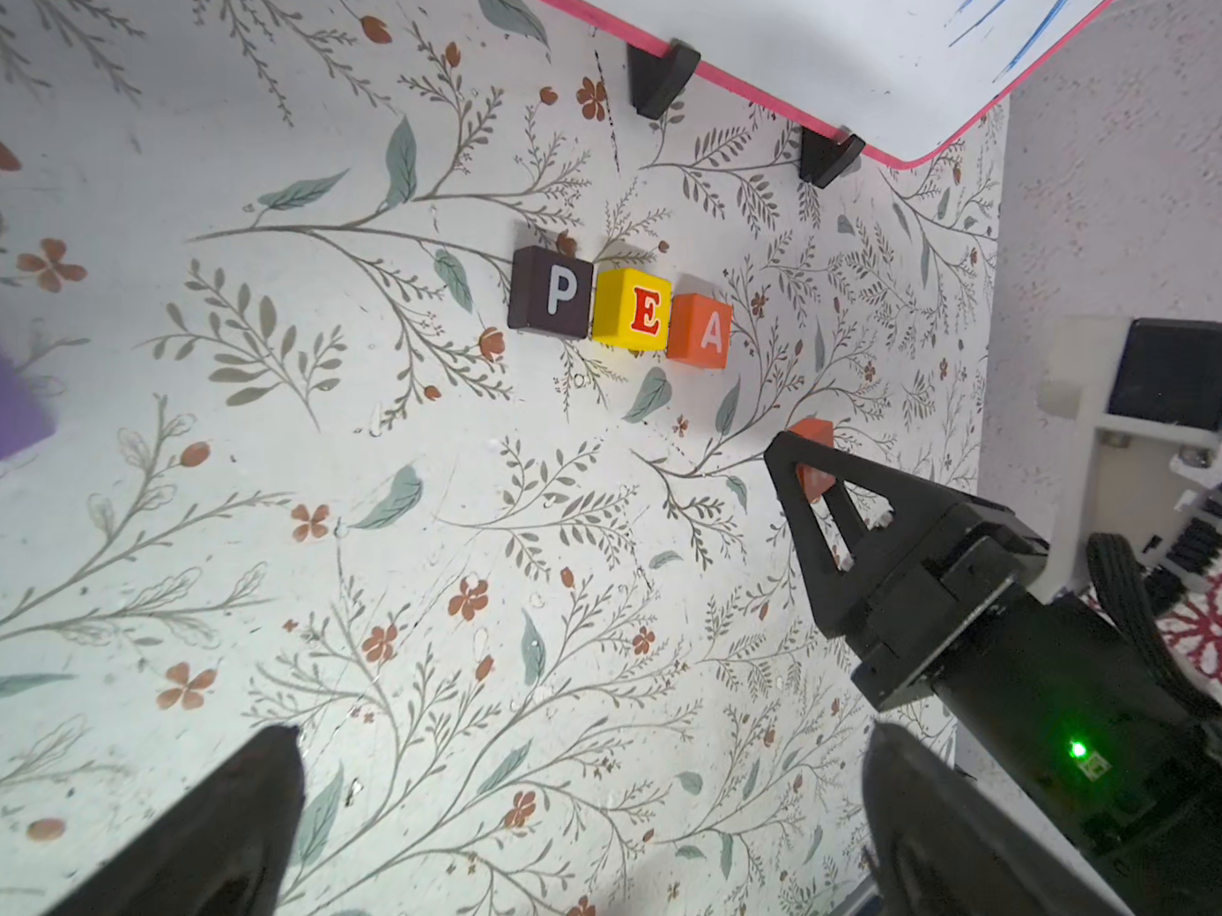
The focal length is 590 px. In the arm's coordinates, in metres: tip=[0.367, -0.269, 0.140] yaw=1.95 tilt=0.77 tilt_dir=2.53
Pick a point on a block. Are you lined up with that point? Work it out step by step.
Block: pixel (552, 280)
Spot straight below the gripper: (341, 551)
Gap right in the image ≈ 0.076 m
Gap up in the image ≈ 0.091 m
Image right, in the arm's axes = (cos(yaw), sin(yaw)) = (cos(1.95), sin(1.95)) = (-0.370, 0.929)
Image up, in the arm's axes = (-sin(yaw), cos(yaw)) = (-0.929, -0.370)
Move = gap right × image right + gap up × image up = 0.076 × (-0.370, 0.929) + 0.091 × (-0.929, -0.370) = (-0.113, 0.037) m
New position = tip + move = (0.367, -0.269) + (-0.113, 0.037) = (0.254, -0.232) m
Distance to move = √((-0.113)² + 0.037²) = 0.119 m
Lined up (within 0.02 m)? 0.119 ≥ 0.02, so no
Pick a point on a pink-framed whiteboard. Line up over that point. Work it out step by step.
Pink-framed whiteboard: pixel (870, 12)
Spot straight below the gripper: (341, 551)
Gap right in the image ≈ 0.211 m
Gap up in the image ≈ 0.208 m
Image right, in the arm's axes = (cos(yaw), sin(yaw)) = (cos(1.95), sin(1.95)) = (-0.370, 0.929)
Image up, in the arm's axes = (-sin(yaw), cos(yaw)) = (-0.929, -0.370)
Move = gap right × image right + gap up × image up = 0.211 × (-0.370, 0.929) + 0.208 × (-0.929, -0.370) = (-0.271, 0.119) m
New position = tip + move = (0.367, -0.269) + (-0.271, 0.119) = (0.096, -0.150) m
Distance to move = √((-0.271)² + 0.119²) = 0.296 m
Lined up before moving (within 0.02 m)? 0.296 ≥ 0.02, so no
